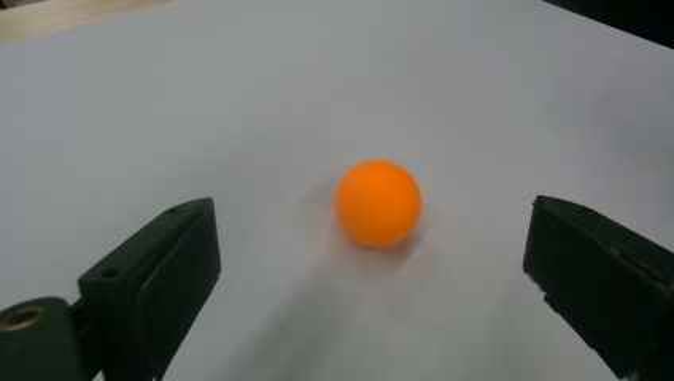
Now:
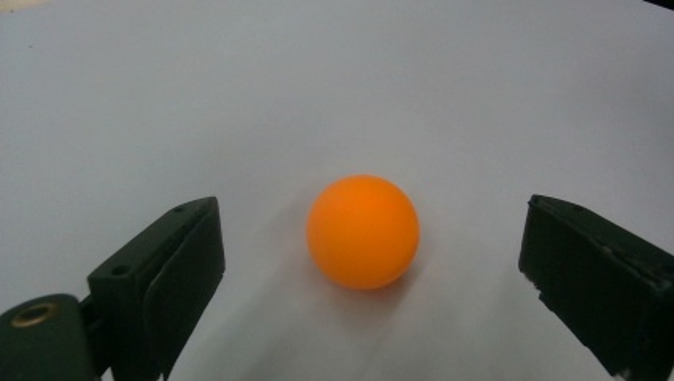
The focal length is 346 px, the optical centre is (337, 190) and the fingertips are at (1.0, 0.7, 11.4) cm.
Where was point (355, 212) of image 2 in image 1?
[373, 187]
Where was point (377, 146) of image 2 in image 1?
[386, 143]
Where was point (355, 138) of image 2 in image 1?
[367, 136]
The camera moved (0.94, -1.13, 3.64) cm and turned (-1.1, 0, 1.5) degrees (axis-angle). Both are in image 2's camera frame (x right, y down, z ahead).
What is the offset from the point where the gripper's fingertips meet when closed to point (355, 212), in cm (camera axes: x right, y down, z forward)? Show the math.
In image 1: (373, 187)
Lens distortion: small
Corrected for the turn = (373, 187) rotated by (1.1, 0, -1.5) degrees = (373, 179)
Shift in y = 179 − 212 = -33 px
Pixels from centre = 179 − 190 = -11 px
Depth = (focal length × move down − pixels from centre × move ahead) / shift = (346 × (-1.13) − (-11) × 3.64) / (-33) = (-390.98 − (-40.04)) / (-33) = -350.94 / (-33) = 10.6 cm
Right of the camera = (x − centre x) × depth / focal length = (355 − 337) × 10.6 / 346 = 0.6 cm
Down from the camera = (y − centre y) × depth / focal length = (212 − 190) × 10.6 / 346 = 0.7 cm
From the fingertips = (right, down, depth) − fingertips = (0.6, 0.7, 10.6) − (1.0, 0.7, 11.4) = (-0.4, 0.0, -0.8) cm
Between the fingers? yes
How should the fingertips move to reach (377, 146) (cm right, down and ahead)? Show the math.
In image 1: (386, 143)
Lens distortion: small
Corrected for the turn = (386, 143) rotated by (1.1, 0, -1.5) degrees = (385, 135)
Shift in y = 135 − 146 = -11 px
Pixels from centre = 135 − 190 = -55 px
Depth = (focal length × move down − pixels from centre × move ahead) / shift = (346 × (-1.13) − (-55) × 3.64) / (-11) = (-390.98 − (-200.2)) / (-11) = -190.78 / (-11) = 17.3 cm
Right of the camera = (x − centre x) × depth / focal length = (377 − 337) × 17.3 / 346 = 2.0 cm
Down from the camera = (y − centre y) × depth / focal length = (146 − 190) × 17.3 / 346 = -2.2 cm
From the fingertips = (right, down, depth) − fingertips = (2.0, -2.2, 17.3) − (1.0, 0.7, 11.4) = (1.0, -2.9, 5.9) cm
Between the fingers? no
